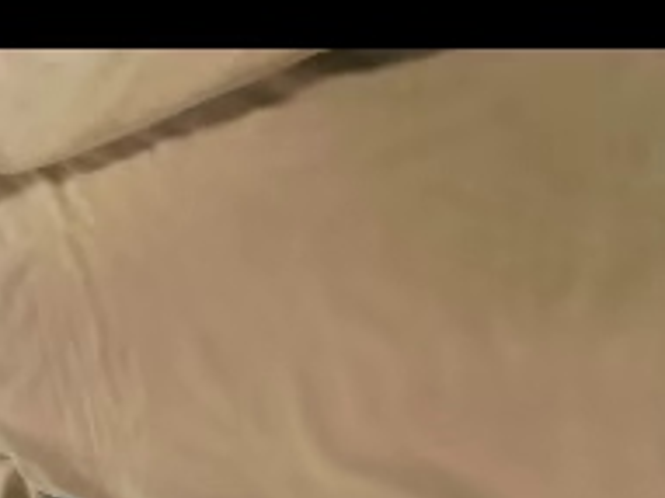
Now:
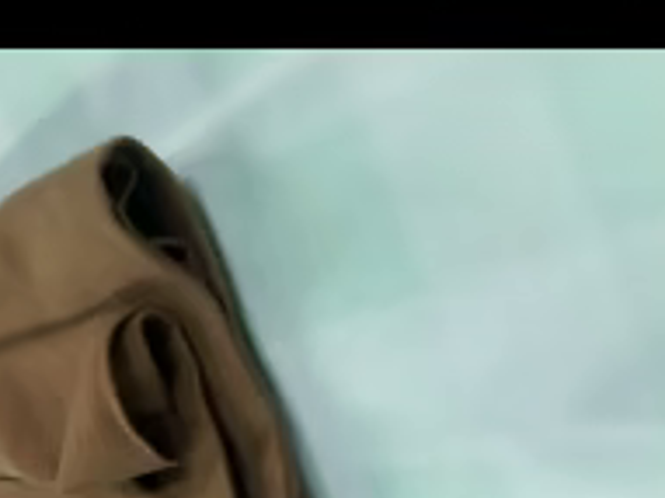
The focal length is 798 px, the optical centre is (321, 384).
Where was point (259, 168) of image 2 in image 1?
out of view
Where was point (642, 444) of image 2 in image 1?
out of view
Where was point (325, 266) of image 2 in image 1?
out of view
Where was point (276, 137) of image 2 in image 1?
out of view
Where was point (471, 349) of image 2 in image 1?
out of view
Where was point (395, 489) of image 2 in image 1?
out of view
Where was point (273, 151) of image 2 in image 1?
out of view
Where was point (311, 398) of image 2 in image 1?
out of view
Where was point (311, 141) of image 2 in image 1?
out of view
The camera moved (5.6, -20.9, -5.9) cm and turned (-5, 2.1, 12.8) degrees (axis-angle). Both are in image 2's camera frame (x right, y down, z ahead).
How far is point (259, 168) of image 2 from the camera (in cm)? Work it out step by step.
In image 1: out of view, so can't triangulate
Estimated depth ≈ 20.3 cm
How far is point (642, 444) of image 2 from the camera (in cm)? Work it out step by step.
In image 1: out of view, so can't triangulate
Estimated depth ≈ 17.1 cm
